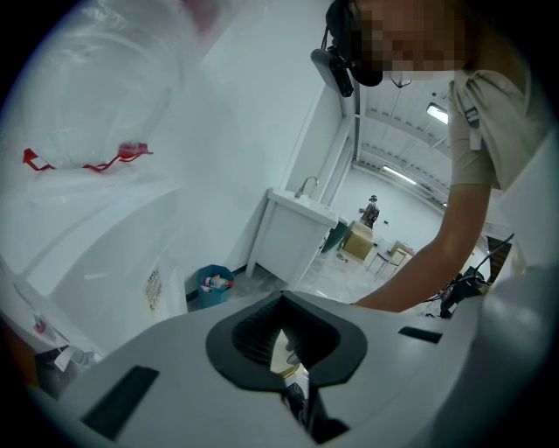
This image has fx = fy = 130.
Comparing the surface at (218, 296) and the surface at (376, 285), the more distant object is the surface at (376, 285).
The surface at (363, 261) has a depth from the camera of 2.57 m.
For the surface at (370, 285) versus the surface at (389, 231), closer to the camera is the surface at (370, 285).
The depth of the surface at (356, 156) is 3.93 m.
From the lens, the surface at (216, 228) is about 0.69 m away.
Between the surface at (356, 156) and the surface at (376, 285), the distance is 4.15 m.
